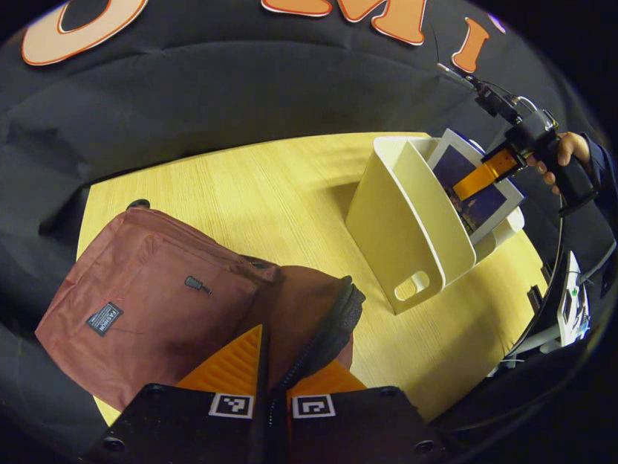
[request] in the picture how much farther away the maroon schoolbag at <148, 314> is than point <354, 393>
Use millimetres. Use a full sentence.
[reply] Seen from the camera, the maroon schoolbag at <148, 314> lies further off than point <354, 393> by about 155 millimetres.
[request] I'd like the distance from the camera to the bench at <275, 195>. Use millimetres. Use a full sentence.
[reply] In this image, the depth of the bench at <275, 195> is roughly 458 millimetres.
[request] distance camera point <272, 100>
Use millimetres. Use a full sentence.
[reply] Measured from the camera, point <272, 100> is 402 millimetres away.
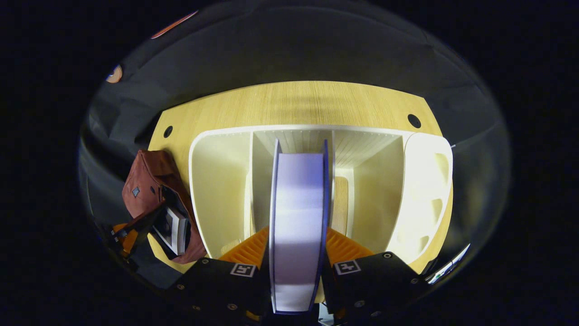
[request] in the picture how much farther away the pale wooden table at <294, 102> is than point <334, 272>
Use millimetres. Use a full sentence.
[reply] Seen from the camera, the pale wooden table at <294, 102> lies further off than point <334, 272> by about 276 millimetres.
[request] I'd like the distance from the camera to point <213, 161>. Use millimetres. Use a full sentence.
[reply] In this image, the depth of point <213, 161> is roughly 201 millimetres.
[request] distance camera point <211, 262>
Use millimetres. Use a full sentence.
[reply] Measured from the camera, point <211, 262> is 62 millimetres away.
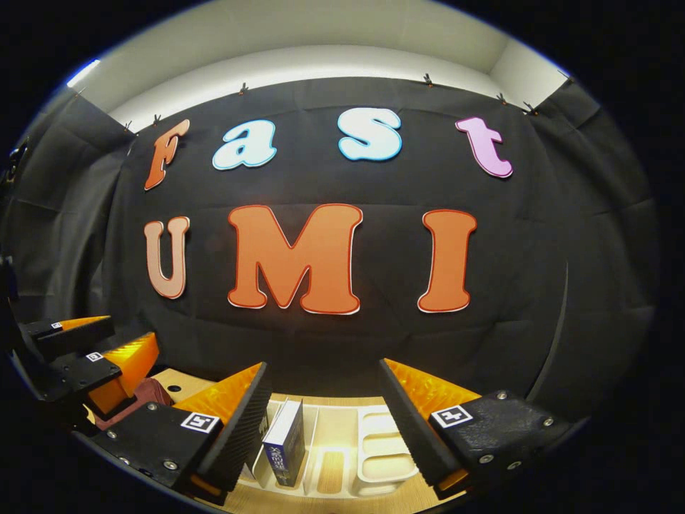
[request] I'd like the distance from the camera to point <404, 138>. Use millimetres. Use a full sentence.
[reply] In this image, the depth of point <404, 138> is roughly 562 millimetres.
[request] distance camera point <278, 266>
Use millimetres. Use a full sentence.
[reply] Measured from the camera, point <278, 266> is 541 millimetres away.
